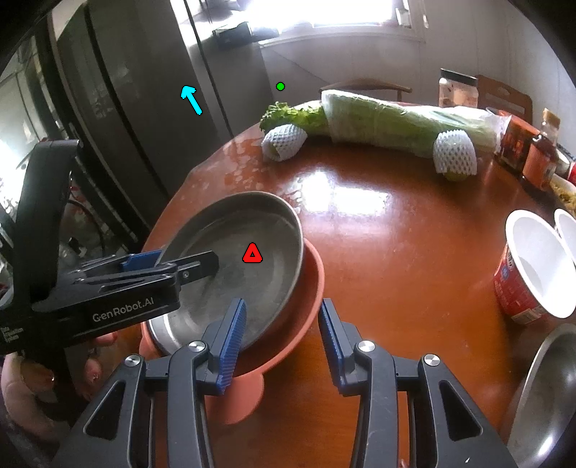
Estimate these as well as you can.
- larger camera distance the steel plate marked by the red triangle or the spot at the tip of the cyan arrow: the spot at the tip of the cyan arrow
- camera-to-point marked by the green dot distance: 104.4 cm
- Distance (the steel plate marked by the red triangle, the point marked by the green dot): 127.2 cm
